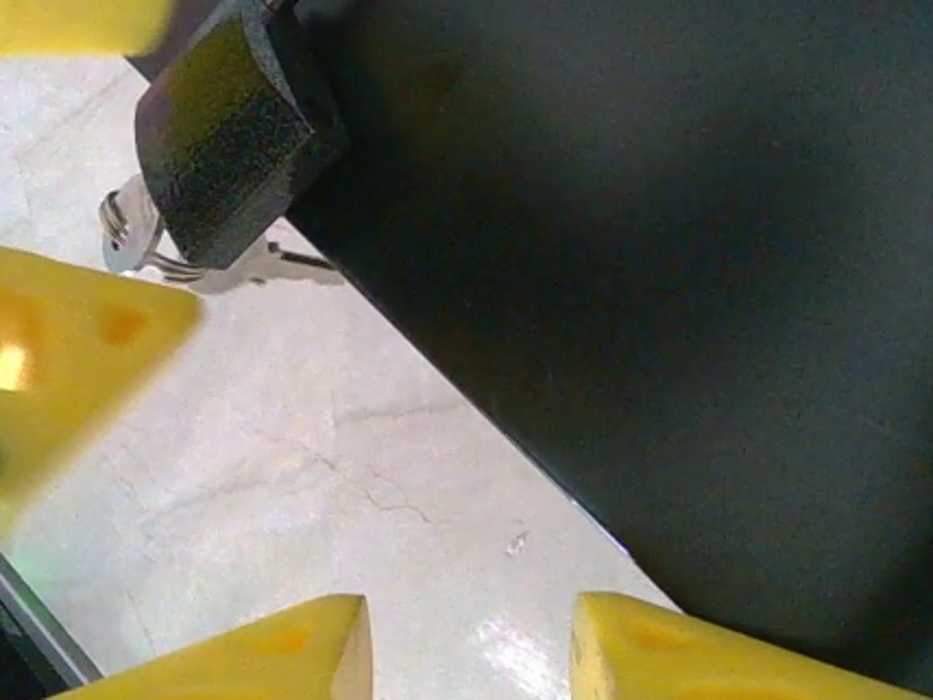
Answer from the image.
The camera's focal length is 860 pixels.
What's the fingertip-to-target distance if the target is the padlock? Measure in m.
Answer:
0.072
